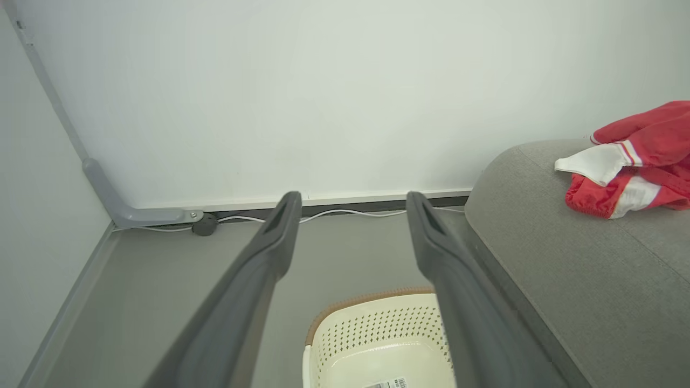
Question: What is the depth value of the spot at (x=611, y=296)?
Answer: 33.5 cm

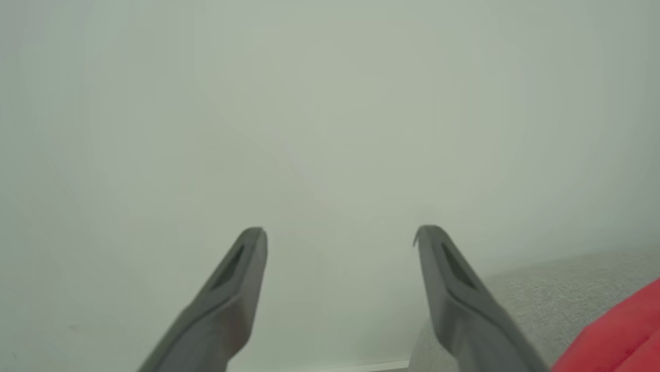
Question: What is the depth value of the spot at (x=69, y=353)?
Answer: 51.5 cm

